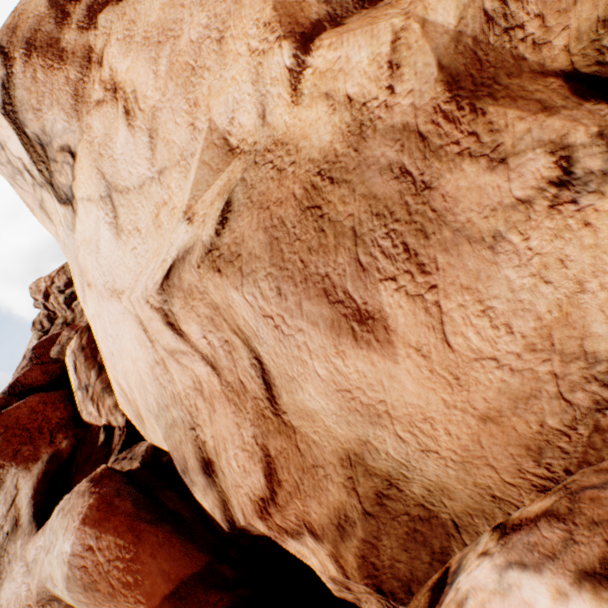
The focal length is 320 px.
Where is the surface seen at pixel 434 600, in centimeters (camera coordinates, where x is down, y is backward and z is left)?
(228, -247, -101)

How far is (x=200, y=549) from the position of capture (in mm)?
4349

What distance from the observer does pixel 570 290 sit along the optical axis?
6.28 ft

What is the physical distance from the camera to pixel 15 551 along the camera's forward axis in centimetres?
636

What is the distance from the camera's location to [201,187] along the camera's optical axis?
12.5 ft

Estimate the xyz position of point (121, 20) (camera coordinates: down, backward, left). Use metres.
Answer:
(-4.88, -5.47, 3.14)

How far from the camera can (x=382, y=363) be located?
254 cm

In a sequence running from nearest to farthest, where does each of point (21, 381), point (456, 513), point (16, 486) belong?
point (456, 513) → point (16, 486) → point (21, 381)

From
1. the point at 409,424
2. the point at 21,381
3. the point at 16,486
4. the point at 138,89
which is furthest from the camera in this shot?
the point at 21,381

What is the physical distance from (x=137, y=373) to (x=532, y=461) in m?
5.14

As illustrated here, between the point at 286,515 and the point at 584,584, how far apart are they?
2539 mm

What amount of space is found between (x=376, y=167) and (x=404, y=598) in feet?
12.6

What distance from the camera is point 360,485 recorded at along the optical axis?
3040 millimetres

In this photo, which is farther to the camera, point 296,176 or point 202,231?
point 202,231

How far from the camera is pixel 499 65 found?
2.37 meters

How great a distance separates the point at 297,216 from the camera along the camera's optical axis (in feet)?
9.20

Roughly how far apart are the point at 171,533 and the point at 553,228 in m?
5.42

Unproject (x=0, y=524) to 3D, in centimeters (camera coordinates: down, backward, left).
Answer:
(483, -710, 665)

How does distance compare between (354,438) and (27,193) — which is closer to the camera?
(354,438)

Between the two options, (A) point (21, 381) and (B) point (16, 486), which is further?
(A) point (21, 381)

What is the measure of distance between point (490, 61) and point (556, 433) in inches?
109

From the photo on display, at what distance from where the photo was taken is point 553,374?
2.06 meters

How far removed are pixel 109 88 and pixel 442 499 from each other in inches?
289
